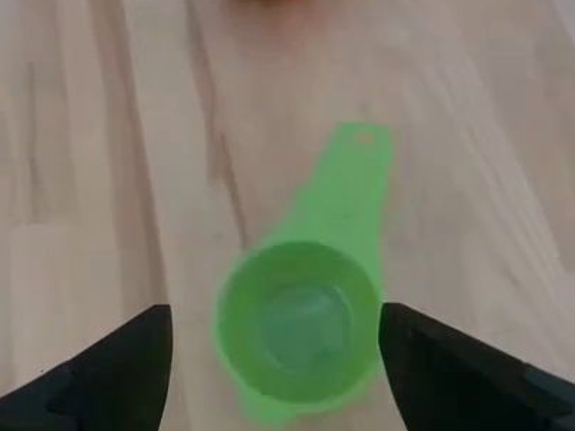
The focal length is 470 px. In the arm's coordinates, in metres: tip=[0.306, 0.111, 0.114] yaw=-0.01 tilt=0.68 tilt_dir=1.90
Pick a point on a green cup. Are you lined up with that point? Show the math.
Green cup: at (302, 292)
Where the gripper would land if it went straight down: (317, 348)
Gap right in the picture ≈ -0.005 m
Gap up in the picture ≈ 0.027 m
Picture right, in the arm's axes = (cos(yaw), sin(yaw)) = (cos(-0.01), sin(-0.01)) = (1.000, -0.010)
Picture up, in the arm's axes = (-sin(yaw), cos(yaw)) = (0.010, 1.000)
Move = gap right × picture right + gap up × picture up = -0.005 × (1.000, -0.010) + 0.027 × (0.010, 1.000) = (-0.005, 0.027) m
New position = tip + move = (0.306, 0.111) + (-0.005, 0.027) = (0.301, 0.138) m
Distance to move = √((-0.005)² + 0.027²) = 0.027 m
Lined up (within 0.02 m)? 0.027 ≥ 0.02, so no
